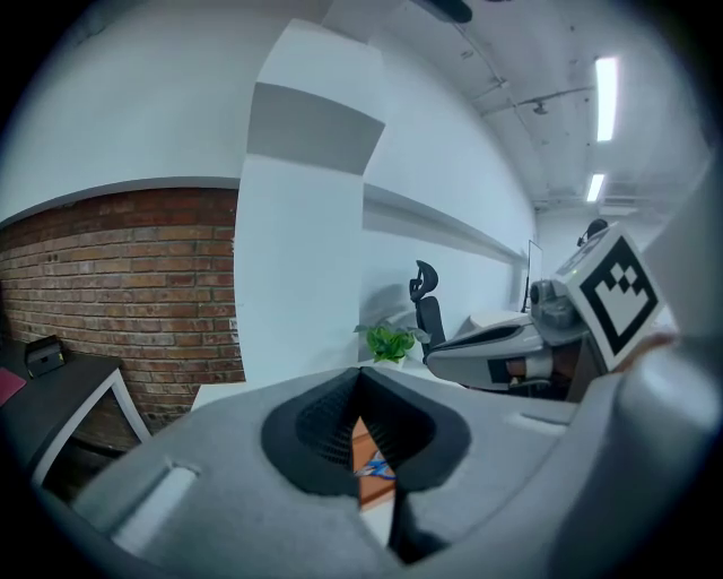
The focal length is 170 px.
> Pixel (x=308, y=344) — depth (metres)? Digits only.
0.559
> Give an estimate of the distance between pixel (x=479, y=266) and pixel (x=451, y=334). Give it in metres. Digits only.
0.744
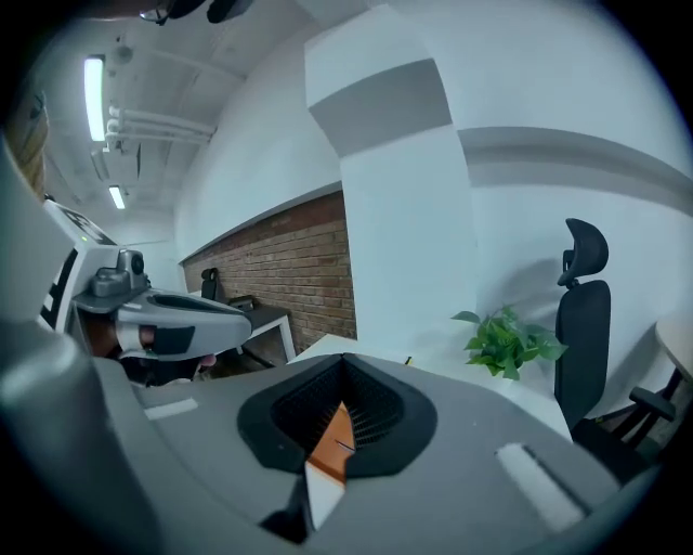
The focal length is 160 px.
> Pixel (x=216, y=194) — depth (metres)? Digits only.
1.285
> Give an estimate of the distance between pixel (x=251, y=133) and pixel (x=384, y=205). Give it in metres. Digits only.
1.210
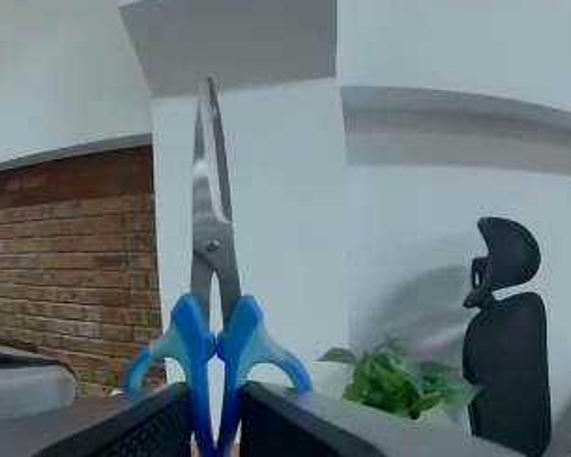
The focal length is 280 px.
> Pixel (x=14, y=383) — depth (metres)? Digits only.
0.072
> Give an estimate of the distance between pixel (x=414, y=341) and pixel (x=373, y=199). Give it in metres. Digits only.
0.423
